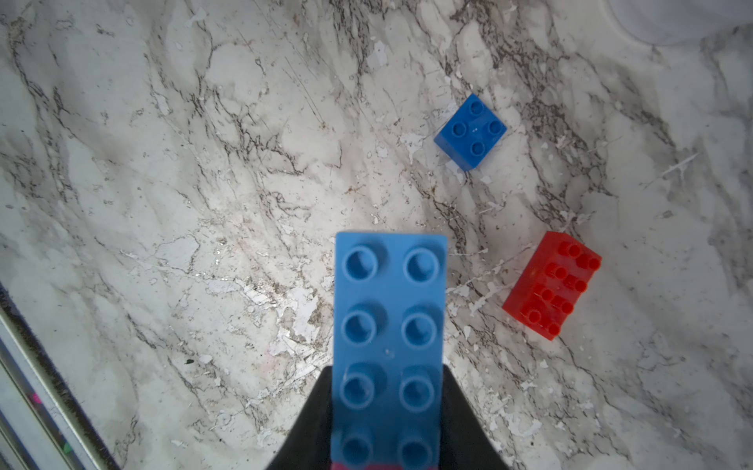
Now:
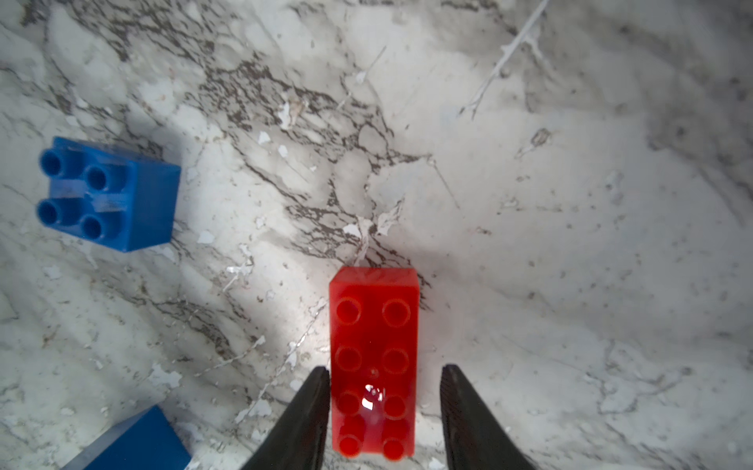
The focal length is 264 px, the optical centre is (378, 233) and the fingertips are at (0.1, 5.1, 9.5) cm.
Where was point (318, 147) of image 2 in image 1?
[568, 165]
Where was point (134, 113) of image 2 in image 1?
[484, 95]
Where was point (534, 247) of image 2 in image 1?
[642, 265]
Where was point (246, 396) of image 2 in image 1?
[459, 279]
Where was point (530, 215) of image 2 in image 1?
[648, 248]
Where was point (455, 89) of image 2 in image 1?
[642, 172]
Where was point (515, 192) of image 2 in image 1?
[646, 234]
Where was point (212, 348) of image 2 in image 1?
[454, 242]
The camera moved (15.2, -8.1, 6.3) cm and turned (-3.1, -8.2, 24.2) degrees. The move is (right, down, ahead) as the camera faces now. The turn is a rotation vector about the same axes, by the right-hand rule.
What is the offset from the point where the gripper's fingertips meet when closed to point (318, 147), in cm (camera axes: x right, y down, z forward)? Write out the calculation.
Same point in image 1: (568, 165)
Lens distortion: small
Without the rotation = (568, 165) rotated by (3.1, 8.2, -24.2) degrees = (580, 50)
Shift in x = 580 - 318 = 262 px
Pixels from centre = 580 - 378 = 202 px
Depth = (focal length × move right - pixels from centre × move ahead) / shift = (264 × 15.2 - 202 × 6.3) / 262 = (4012.8 - 1272.6) / 262 = 2740.2 / 262 = 10.5 cm
Right of the camera ≈ -2.4 cm
Down from the camera ≈ -3.2 cm
Offset = (right, down, depth) - fingertips = (-2.4, -3.2, 10.5) - (0.1, 5.1, 9.5) = (-2.5, -8.3, 1.0) cm
Between the fingers? no
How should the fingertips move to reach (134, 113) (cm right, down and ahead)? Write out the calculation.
Same point in image 1: (484, 95)
Lens distortion: small
Without the rotation = (484, 95) rotated by (3.1, 8.2, -24.2) degrees = (457, 25)
Shift in x = 457 - 134 = 323 px
Pixels from centre = 457 - 378 = 79 px
Depth = (focal length × move right - pixels from centre × move ahead) / shift = (264 × 15.2 - 79 × 6.3) / 323 = (4012.8 - 497.7) / 323 = 3515.1 / 323 = 10.9 cm
Right of the camera ≈ -10.1 cm
Down from the camera ≈ -4.6 cm
Offset = (right, down, depth) - fingertips = (-10.1, -4.6, 10.9) - (0.1, 5.1, 9.5) = (-10.2, -9.7, 1.4) cm
Between the fingers? no
